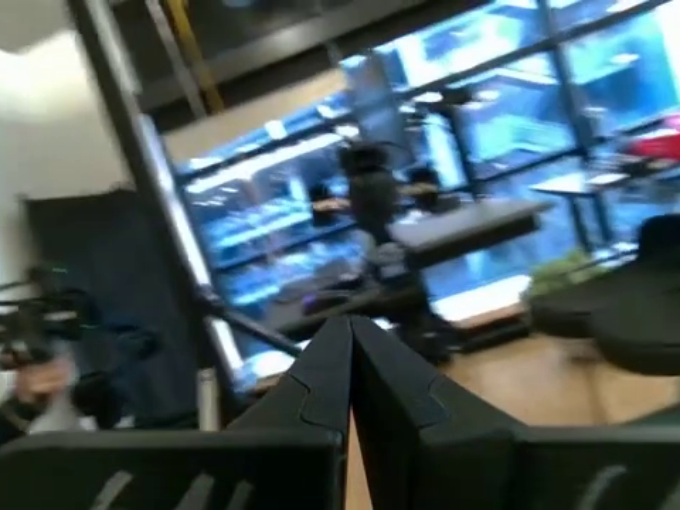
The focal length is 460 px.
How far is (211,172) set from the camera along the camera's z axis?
336.7cm

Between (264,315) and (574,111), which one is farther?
(574,111)

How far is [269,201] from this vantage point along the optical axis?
3.358 metres

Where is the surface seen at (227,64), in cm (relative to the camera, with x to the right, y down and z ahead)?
(-75.8, -127.7, 305.0)

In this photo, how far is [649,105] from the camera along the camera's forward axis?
3.147 m

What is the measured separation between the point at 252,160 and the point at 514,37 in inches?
75.84

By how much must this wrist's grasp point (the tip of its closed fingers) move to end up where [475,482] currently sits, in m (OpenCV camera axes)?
(0.011, 0.004, -0.063)

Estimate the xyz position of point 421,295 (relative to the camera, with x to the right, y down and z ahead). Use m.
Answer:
(0.135, 0.068, 0.788)

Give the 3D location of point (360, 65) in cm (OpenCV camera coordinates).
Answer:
(13.1, -125.5, 308.4)

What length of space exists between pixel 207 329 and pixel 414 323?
0.363 m

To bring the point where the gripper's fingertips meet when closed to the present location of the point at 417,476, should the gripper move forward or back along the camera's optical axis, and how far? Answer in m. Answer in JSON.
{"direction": "back", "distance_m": 0.048}

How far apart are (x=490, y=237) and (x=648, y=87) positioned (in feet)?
9.209

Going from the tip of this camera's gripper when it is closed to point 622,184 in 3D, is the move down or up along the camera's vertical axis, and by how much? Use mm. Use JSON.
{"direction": "up", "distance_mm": 349}

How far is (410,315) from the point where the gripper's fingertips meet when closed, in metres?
0.705

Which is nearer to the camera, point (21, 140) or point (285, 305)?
point (285, 305)

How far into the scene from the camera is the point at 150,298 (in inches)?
111.15

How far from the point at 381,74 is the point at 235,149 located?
113.2 cm

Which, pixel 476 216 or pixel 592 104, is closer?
pixel 476 216

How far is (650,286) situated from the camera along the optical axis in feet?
1.296

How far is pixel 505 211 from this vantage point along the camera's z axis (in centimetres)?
116.6

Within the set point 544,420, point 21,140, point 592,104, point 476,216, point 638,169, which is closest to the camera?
point 544,420

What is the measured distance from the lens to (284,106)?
3.192 metres

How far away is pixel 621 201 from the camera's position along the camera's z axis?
2979mm

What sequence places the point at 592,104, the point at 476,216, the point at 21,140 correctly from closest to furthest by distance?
the point at 476,216, the point at 21,140, the point at 592,104

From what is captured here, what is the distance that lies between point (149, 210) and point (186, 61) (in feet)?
8.901

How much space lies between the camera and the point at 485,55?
312.3 cm

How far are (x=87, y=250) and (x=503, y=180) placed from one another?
9.190ft
